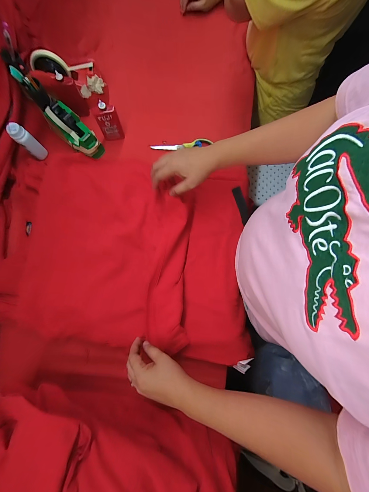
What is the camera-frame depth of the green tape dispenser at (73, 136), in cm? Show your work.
Opposite edges: (47, 106), (99, 158)
Real size parallel to the image plane ≈ 20.1 cm
Size in the image = √((99 − 47)² + (158 − 106)²) = 74 px
Focal length ≈ 200 px
Distance = focal length × real size / size in the image = 200 × 20.1 / 74 = 54.3 cm
